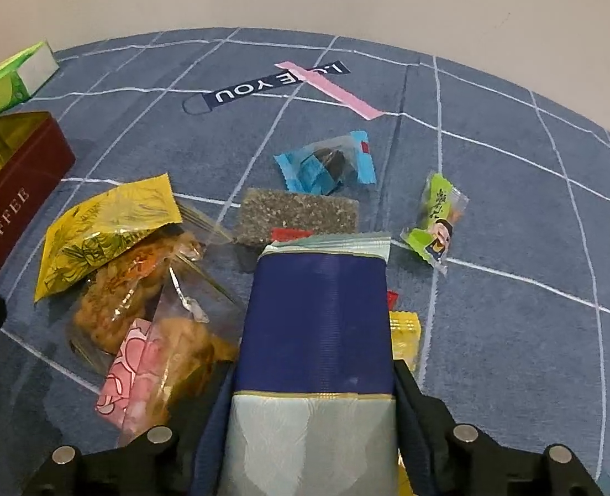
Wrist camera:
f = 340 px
How much distance separates the camera from the spot at pixel (291, 159) in inches? No need to be exact. Answer in a sentence.
Answer:
Seen from the camera, the spot at pixel (291, 159) lies at a depth of 8 in.
Estimate the camera's range to the spot at pixel (273, 11). [inches] No need to be exact. Answer in a sentence.
Answer:
From where the picture was taken, the spot at pixel (273, 11) is about 14 in away.
How far away from the viewer does the spot at pixel (406, 450) sit in inches? No need to be exact. Answer in a sentence.
Answer:
The camera sees the spot at pixel (406, 450) at a depth of 3 in.
checking depth order, the spot at pixel (301, 372) or the spot at pixel (377, 278) nearer the camera? Answer in a sentence.
Answer:
Between the spot at pixel (301, 372) and the spot at pixel (377, 278), the one that comes first in depth is the spot at pixel (301, 372).
Estimate depth: the spot at pixel (204, 166). [inches] No need to be exact. Answer in a sentence.
Answer:
The distance from the camera to the spot at pixel (204, 166) is 9 in.
Are the camera and the spot at pixel (491, 128) separated by more than 20 in? True or false?
Answer:
False
Give me the direct distance from the spot at pixel (406, 450) to the spot at pixel (291, 159). [inches] No need to be exact. Answer in a sentence.
Answer:
The estimated distance from the spot at pixel (291, 159) to the spot at pixel (406, 450) is 7 in.
